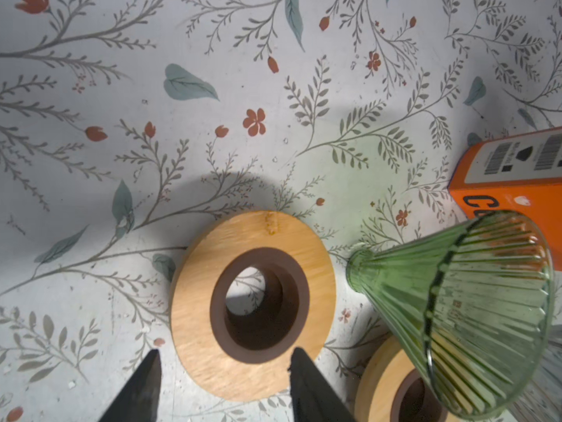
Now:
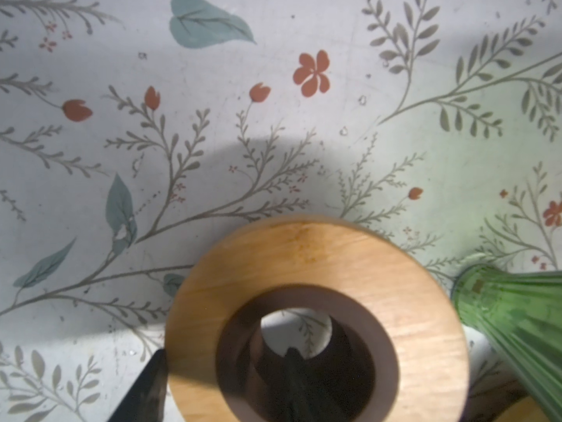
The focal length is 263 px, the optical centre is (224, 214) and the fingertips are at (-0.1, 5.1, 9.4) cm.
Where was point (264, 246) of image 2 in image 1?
[244, 224]
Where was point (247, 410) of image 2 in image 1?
[228, 340]
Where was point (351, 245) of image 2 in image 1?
[292, 225]
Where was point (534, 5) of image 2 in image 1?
[379, 93]
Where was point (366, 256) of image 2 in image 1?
[299, 231]
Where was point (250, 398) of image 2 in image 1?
[229, 332]
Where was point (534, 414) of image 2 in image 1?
[394, 345]
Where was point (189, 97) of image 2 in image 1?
[175, 131]
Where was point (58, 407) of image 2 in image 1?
[62, 363]
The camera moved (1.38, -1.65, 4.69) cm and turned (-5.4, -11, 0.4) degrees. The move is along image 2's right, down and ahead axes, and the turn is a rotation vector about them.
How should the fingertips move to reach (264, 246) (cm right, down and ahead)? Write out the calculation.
In image 1: (244, 224)
Lens distortion: small
Without the rotation = (244, 224) rotated by (5.4, 11, -0.4) degrees = (296, 199)
Shift in y = 199 - 246 = -47 px
Pixels from centre = 199 - 214 = -15 px
Depth = (focal length * move down - pixels from centre * move ahead) / shift = (263 * (-1.65) - (-15) * 4.69) / (-47) = (-433.95 - (-70.35)) / (-47) = -363.6 / (-47) = 7.7 cm
Right of the camera = (x - centre x) * depth / focal length = (264 - 224) * 7.7 / 263 = 1.2 cm
Down from the camera = (y - centre y) * depth / focal length = (246 - 214) * 7.7 / 263 = 0.9 cm
From the fingertips = (right, down, depth) - fingertips = (1.2, 0.9, 7.7) - (-0.1, 5.1, 9.4) = (1.3, -4.2, -1.7) cm
Would the fingertips close on that exact spot? no
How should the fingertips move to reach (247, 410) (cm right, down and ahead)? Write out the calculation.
In image 1: (228, 340)
Lens distortion: small
Without the rotation = (228, 340) rotated by (5.4, 11, -0.4) degrees = (279, 313)
Shift in y = 313 - 410 = -97 px
Pixels from centre = 313 - 214 = 99 px
Depth = (focal length * move down - pixels from centre * move ahead) / shift = (263 * (-1.65) - 99 * 4.69) / (-97) = (-433.95 - 464.31) / (-97) = -898.26 / (-97) = 9.3 cm
Right of the camera ~ 0.8 cm
Down from the camera ~ 6.5 cm
From the fingertips = (right, down, depth) - fingertips = (0.8, 6.5, 9.3) - (-0.1, 5.1, 9.4) = (0.9, 1.4, -0.1) cm
Would the fingertips close on that exact spot? maybe
